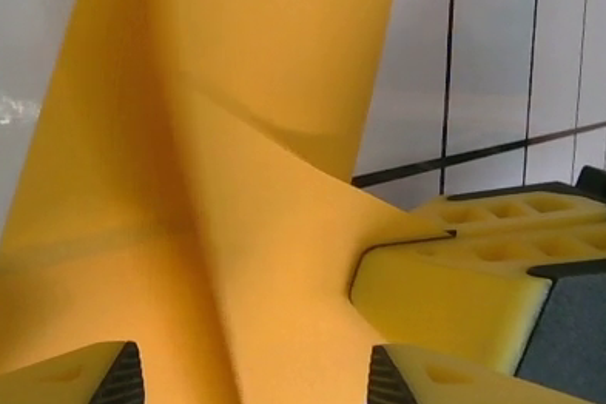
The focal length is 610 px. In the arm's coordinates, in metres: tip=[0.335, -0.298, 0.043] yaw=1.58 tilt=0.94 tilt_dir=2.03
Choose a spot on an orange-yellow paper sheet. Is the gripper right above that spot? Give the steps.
Orange-yellow paper sheet: at (190, 221)
Where the gripper would land: (120, 319)
Offset right in the picture: about 0.018 m
Offset up in the picture: about 0.016 m
Picture right, in the arm's axes = (cos(yaw), sin(yaw)) = (cos(1.58), sin(1.58)) = (-0.009, 1.000)
Picture up, in the arm's axes = (-sin(yaw), cos(yaw)) = (-1.000, -0.009)
Move = offset right * picture right + offset up * picture up = 0.018 * (-0.009, 1.000) + 0.016 * (-1.000, -0.009) = (-0.016, 0.018) m
Goal = tip + move = (0.335, -0.298) + (-0.016, 0.018) = (0.319, -0.280) m
Distance to move = sqrt((-0.016)^2 + 0.018^2) = 0.024 m
Lined up (within 0.02 m)? 0.024 >= 0.02, so no
